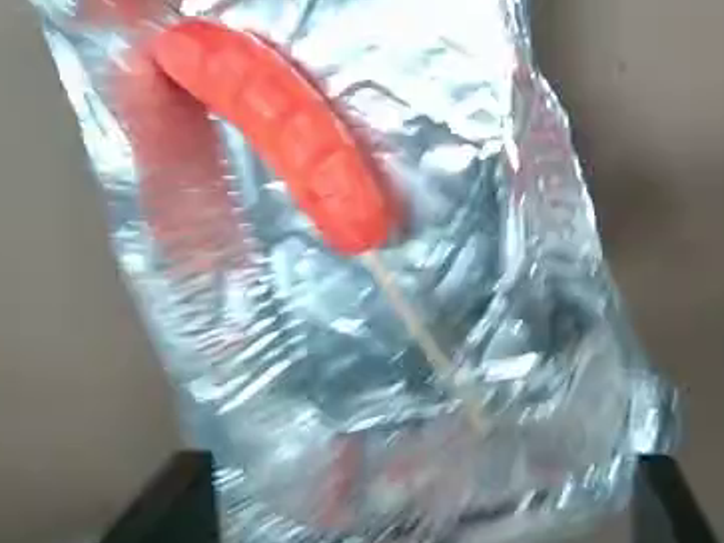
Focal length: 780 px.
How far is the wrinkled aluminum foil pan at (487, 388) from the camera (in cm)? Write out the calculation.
True size ≈ 14.8 cm
Opposite edges: (125, 274), (569, 126)
Apparent size = √((569 − 125)² + (274 − 126)²) = 468 px
Distance from the camera = focal length × true size ÷ apparent size = 780 × 14.8 ÷ 468 = 24.7 cm
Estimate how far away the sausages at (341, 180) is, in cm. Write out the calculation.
True size ≈ 3.0 cm
Opposite edges: (306, 213), (372, 153)
Apparent size = √((372 − 306)² + (213 − 153)²) = 89 px
Distance from the camera = focal length × true size ÷ apparent size = 780 × 3.0 ÷ 89 = 26.3 cm
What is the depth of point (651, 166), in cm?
27.0
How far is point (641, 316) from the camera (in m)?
0.281
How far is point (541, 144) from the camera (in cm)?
24.4
